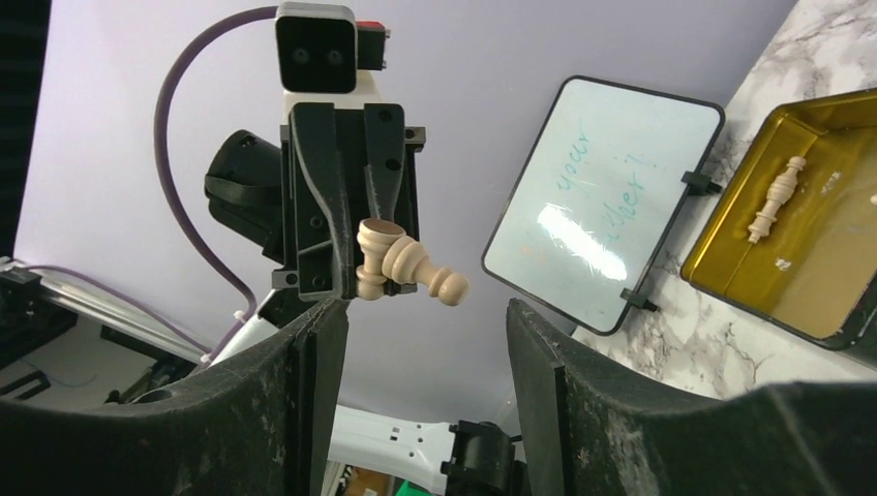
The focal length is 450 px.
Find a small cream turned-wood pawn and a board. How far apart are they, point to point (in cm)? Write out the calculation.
Small cream turned-wood pawn: at (781, 190), depth ≈ 38.5 cm
Board: at (626, 134), depth ≈ 55.7 cm
Difference across the image ≈ 11.2 cm
Depth difference = 55.7 − 38.5 = 17.2 cm
Straight-line distance = √(difference across the image² + depth difference²) = √(11.2² + 17.2²) = 20.5 cm
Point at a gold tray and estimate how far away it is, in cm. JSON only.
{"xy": [795, 278], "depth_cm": 35.2}
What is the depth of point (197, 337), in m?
0.81
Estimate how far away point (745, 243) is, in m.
0.41
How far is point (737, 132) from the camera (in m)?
0.51
